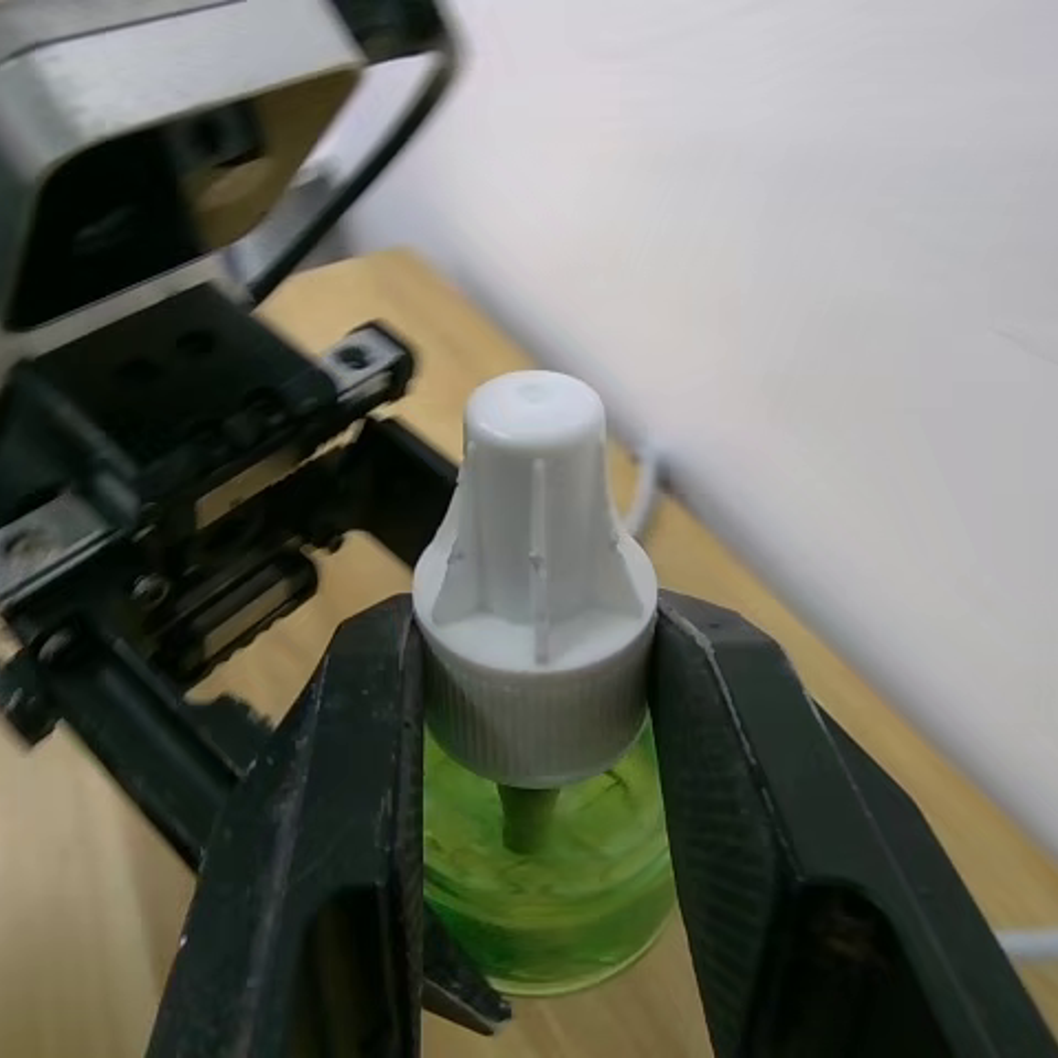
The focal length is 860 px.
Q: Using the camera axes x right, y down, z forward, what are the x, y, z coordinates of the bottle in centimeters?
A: [1.1, 4.1, 10.4]
